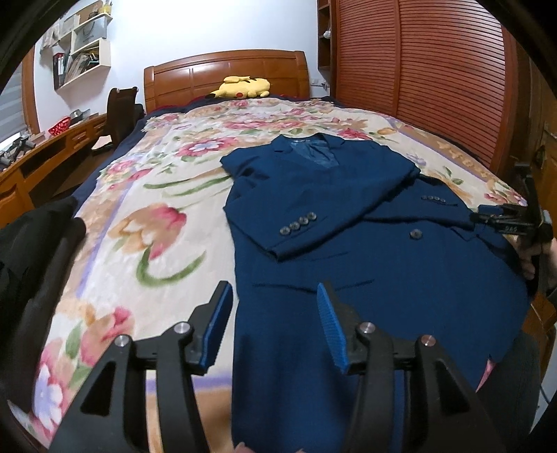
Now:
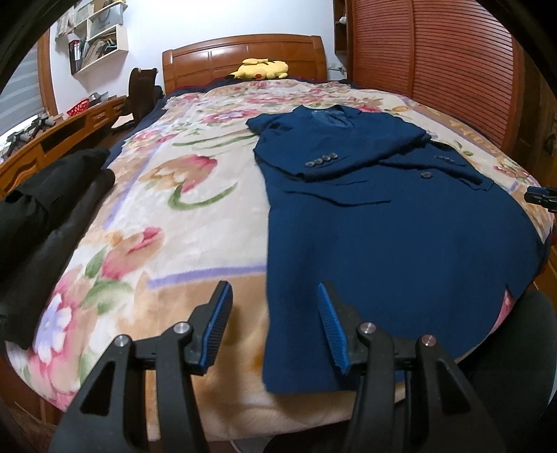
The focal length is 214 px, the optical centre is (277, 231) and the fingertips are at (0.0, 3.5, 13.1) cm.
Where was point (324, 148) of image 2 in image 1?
[303, 205]
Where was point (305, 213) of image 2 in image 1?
[276, 311]
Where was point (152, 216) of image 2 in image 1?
[121, 293]
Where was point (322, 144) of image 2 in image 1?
[300, 200]
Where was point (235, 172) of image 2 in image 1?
[205, 234]
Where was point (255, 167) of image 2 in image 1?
[226, 228]
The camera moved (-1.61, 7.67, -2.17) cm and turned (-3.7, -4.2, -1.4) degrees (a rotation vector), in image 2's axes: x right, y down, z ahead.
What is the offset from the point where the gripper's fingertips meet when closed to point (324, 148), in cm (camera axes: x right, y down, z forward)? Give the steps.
Match in image 1: (303, 205)
Lens distortion: too large to triangulate
Depth ≈ 31.6 cm
Right of the camera ≈ 7.6 cm
Down from the camera ≈ -13.2 cm
Offset = (right, down, depth) - fingertips = (7.6, -13.2, 31.6) - (0.0, 3.5, 13.1) = (7.6, -16.7, 18.5) cm
If I closed now, would that point be between the fingertips? no
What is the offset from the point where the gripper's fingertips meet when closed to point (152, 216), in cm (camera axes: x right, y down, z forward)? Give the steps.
Match in image 1: (121, 293)
Lens distortion: too large to triangulate
Depth ≈ 24.7 cm
Right of the camera ≈ -16.3 cm
Down from the camera ≈ -1.9 cm
Offset = (right, down, depth) - fingertips = (-16.3, -1.9, 24.7) - (0.0, 3.5, 13.1) = (-16.3, -5.4, 11.6) cm
If I closed now, would that point be between the fingertips? no
